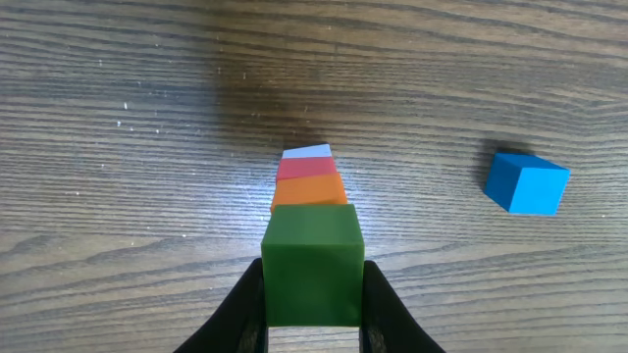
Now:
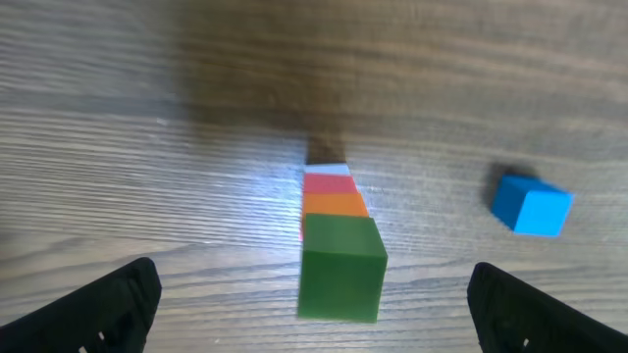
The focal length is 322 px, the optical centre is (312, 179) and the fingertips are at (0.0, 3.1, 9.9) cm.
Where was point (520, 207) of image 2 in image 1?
[515, 186]
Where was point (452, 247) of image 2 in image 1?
[445, 231]
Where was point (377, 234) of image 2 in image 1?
[355, 221]
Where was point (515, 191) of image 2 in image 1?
[509, 169]
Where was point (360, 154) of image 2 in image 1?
[344, 134]
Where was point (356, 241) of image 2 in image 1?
[330, 230]
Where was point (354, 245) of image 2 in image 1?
[327, 235]
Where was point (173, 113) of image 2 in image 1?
[137, 95]
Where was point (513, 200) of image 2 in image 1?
[507, 178]
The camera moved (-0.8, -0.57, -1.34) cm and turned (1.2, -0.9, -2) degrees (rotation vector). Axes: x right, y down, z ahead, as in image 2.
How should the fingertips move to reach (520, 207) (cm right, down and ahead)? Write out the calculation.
Match in image 1: (515, 186)
Lens distortion: small
Corrected for the turn = (515, 186) rotated by (-1.2, 0.9, 2) degrees = (522, 200)
Parallax in y = 200 - 207 = -7 px, too small to triangulate
Depth ≈ 17.7 cm
Right of the camera ≈ 11.6 cm
Down from the camera ≈ 1.6 cm
Offset = (right, down, depth) - fingertips = (11.6, 1.6, 17.7) - (0.0, 3.1, 9.9) = (11.6, -1.5, 7.8) cm
Would the fingertips close on that exact spot? no
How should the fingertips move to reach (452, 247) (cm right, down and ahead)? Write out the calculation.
Match in image 1: (445, 231)
Lens distortion: small
Corrected for the turn = (445, 231) rotated by (-1.2, 0.9, 2) degrees = (449, 243)
Parallax in y = 243 - 247 = -4 px, too small to triangulate
Depth ≈ 21.4 cm
Right of the camera = (x - centre x) · depth / focal length = (452 - 312) · 21.4 / 322 = 9.3 cm
Down from the camera = (y - centre y) · depth / focal length = (247 - 179) · 21.4 / 322 = 4.5 cm
Offset = (right, down, depth) - fingertips = (9.3, 4.5, 21.4) - (0.0, 3.1, 9.9) = (9.3, 1.4, 11.5) cm
Would the fingertips close on that exact spot? no
